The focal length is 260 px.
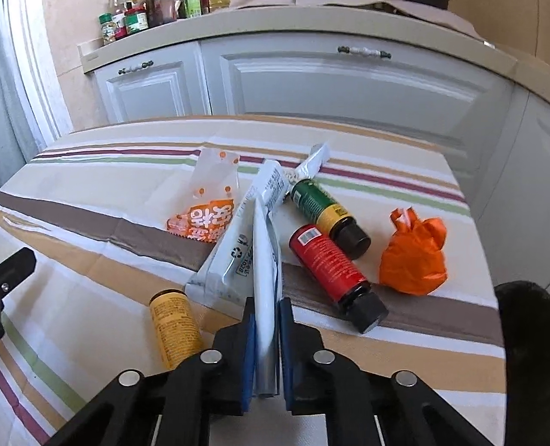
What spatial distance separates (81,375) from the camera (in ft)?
0.351

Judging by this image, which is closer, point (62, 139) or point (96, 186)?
point (96, 186)

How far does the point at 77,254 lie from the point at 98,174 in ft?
0.470

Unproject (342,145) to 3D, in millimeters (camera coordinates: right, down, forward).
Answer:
(76, -88, 284)

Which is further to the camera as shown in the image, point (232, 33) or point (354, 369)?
point (232, 33)

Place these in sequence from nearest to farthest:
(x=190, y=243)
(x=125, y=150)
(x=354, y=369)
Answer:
(x=354, y=369)
(x=190, y=243)
(x=125, y=150)

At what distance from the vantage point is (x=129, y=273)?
16.4 centimetres

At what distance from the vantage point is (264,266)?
0.117m

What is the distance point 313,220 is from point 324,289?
5.8cm

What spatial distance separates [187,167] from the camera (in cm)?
26.3

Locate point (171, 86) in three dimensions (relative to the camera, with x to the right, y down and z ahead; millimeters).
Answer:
(-277, -376, 613)

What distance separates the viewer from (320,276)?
14.1cm

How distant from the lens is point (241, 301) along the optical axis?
138 mm

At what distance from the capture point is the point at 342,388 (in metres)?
0.061

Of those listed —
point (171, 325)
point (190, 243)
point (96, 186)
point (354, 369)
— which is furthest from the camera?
point (96, 186)

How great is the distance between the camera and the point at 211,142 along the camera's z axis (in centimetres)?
30.4

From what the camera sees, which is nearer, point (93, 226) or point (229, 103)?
point (93, 226)

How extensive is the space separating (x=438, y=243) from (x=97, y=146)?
18.18 inches

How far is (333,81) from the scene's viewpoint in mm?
549

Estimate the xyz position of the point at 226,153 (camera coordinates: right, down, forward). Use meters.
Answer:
(-0.034, -0.050, 0.181)

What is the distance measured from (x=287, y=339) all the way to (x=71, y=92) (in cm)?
89.8

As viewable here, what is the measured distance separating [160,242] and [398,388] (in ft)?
0.585

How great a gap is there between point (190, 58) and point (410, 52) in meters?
0.524
